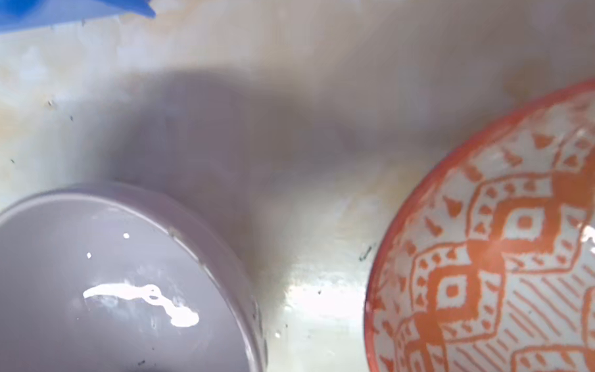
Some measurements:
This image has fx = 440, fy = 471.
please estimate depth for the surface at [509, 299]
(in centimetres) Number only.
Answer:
17.3
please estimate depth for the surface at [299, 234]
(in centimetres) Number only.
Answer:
18.7
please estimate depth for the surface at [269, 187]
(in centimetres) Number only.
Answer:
18.4
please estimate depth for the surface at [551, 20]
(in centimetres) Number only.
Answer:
16.8
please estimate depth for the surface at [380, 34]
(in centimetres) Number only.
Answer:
17.1
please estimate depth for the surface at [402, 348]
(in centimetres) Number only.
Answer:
14.8
